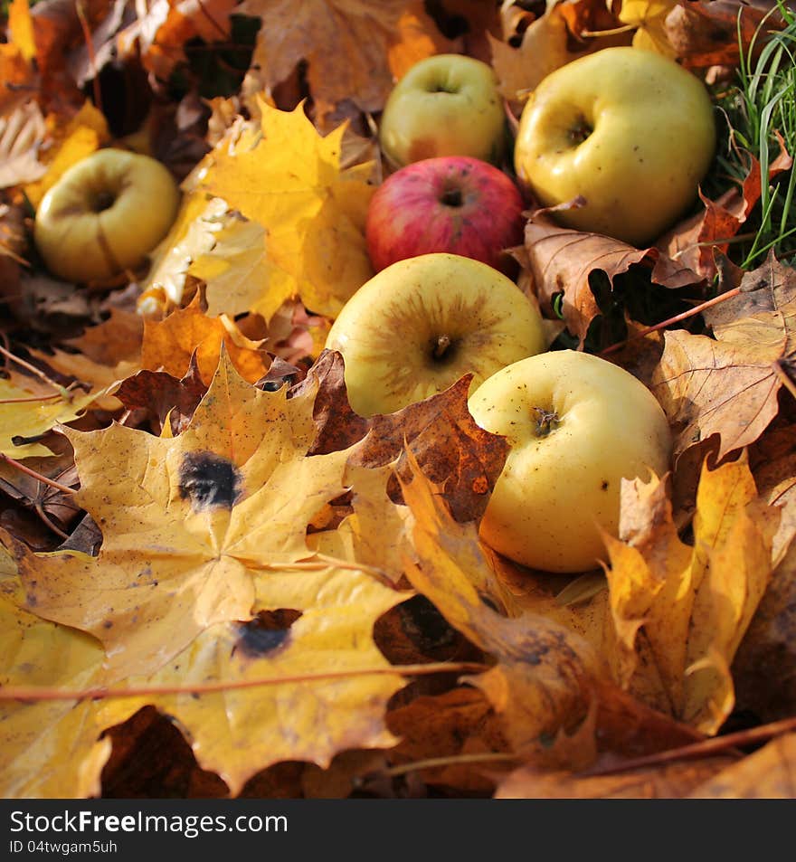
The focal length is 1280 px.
would the yellow apple at pixel (566, 455) be more than 30 millimeters across

yes

Along whichever side is longest, how long is the red apple at pixel (445, 212)? No need to be exact.

62 millimeters.

Please compute the straight-line distance between the apple at pixel (431, 329) and the red apple at pixel (445, 212). No need to be exact.

It's about 70 millimeters.

Given the yellow maple leaf at pixel (191, 525) and the red apple at pixel (445, 212), return the one closer to the camera.

The nearer one is the yellow maple leaf.

Estimate the actual length of the apple at pixel (431, 329). No need to be exact.

Around 73 millimeters long.

For the yellow apple at pixel (566, 455) and the apple at pixel (431, 329), which is farther from the camera?

The apple is farther.

